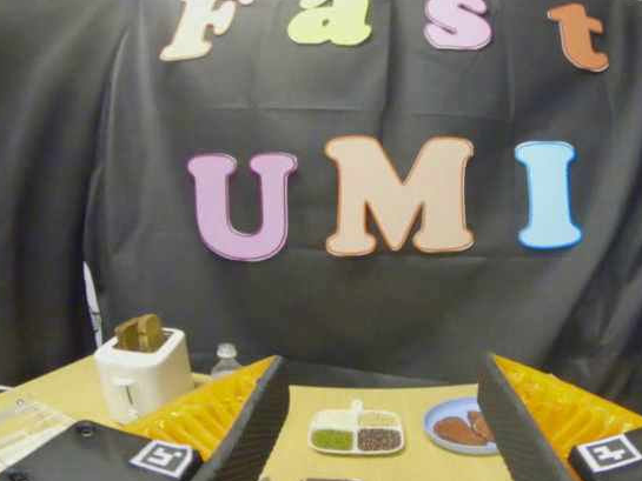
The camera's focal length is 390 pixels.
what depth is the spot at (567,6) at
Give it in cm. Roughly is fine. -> 86cm
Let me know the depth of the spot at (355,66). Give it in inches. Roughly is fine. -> 37in
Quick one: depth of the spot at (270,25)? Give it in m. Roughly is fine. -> 1.00m
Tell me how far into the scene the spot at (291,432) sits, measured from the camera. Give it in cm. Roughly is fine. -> 61cm
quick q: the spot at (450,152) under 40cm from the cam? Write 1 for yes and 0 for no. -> 0
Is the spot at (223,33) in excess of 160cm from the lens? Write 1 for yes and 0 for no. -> 0
